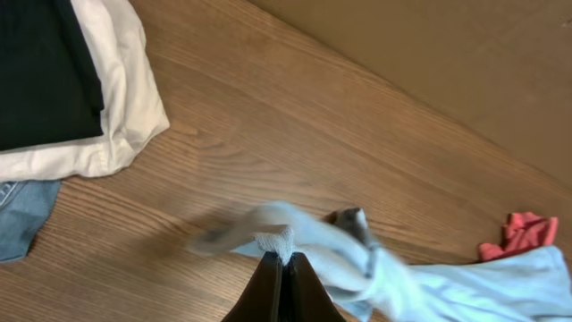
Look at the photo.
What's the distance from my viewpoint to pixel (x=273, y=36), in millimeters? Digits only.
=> 501
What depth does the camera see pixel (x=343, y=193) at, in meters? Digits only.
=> 0.466
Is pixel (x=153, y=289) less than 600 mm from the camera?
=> Yes
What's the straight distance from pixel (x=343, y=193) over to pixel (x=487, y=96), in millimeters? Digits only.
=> 313
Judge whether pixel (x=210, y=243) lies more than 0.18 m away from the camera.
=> Yes
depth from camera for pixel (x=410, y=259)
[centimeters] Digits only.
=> 47.5
